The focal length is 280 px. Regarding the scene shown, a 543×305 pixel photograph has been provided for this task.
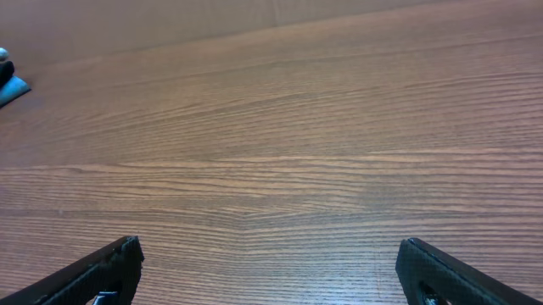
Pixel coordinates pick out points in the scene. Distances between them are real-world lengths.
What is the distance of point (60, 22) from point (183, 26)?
11.90 inches

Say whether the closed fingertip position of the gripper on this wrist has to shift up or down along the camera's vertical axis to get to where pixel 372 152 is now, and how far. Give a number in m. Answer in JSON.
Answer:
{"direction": "up", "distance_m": 0.033}

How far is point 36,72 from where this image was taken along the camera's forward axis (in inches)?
27.61

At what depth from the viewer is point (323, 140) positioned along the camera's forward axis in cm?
31.7

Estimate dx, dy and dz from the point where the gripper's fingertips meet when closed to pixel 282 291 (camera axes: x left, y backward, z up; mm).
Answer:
(-10, -118, -74)

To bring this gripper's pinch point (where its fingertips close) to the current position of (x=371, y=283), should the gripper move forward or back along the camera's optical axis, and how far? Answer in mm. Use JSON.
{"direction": "forward", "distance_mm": 108}

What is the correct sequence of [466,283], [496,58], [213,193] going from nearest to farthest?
[466,283], [213,193], [496,58]

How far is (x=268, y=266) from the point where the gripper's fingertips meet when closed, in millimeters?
147

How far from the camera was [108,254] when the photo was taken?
7.7 centimetres

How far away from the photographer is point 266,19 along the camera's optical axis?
0.576 metres

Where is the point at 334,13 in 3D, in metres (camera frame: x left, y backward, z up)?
(-0.131, -0.548, 0.275)

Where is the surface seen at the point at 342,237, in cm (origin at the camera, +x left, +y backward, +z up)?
(-6.2, -23.2, -7.3)

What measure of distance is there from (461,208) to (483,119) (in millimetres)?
122

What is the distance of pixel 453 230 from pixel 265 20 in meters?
0.518

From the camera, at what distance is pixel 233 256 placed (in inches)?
9.48

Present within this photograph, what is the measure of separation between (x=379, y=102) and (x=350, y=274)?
217 mm

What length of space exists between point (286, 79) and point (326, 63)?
69 mm

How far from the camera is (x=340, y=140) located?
0.311 metres

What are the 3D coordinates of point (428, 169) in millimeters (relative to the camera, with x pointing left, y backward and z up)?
(-152, -261, -17)

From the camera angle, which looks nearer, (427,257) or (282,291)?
(427,257)

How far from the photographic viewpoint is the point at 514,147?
0.257 m

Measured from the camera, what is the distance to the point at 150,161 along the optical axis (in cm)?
35.6

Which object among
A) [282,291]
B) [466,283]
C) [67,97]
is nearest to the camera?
[466,283]

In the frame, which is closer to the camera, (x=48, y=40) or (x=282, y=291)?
(x=282, y=291)

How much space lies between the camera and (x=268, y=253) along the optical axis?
0.236 m

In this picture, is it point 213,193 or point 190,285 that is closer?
point 190,285

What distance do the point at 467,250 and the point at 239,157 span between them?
0.754 ft
